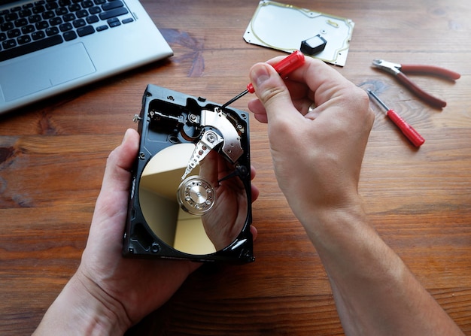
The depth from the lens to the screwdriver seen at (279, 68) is 46.5 cm.
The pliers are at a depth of 59.9 cm.
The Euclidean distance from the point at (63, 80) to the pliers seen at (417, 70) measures 38.1 cm.
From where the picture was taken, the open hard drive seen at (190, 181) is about 48.6 cm away.
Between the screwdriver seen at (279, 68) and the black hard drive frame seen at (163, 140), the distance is 11.9 cm.
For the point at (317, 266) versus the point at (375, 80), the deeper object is the point at (375, 80).
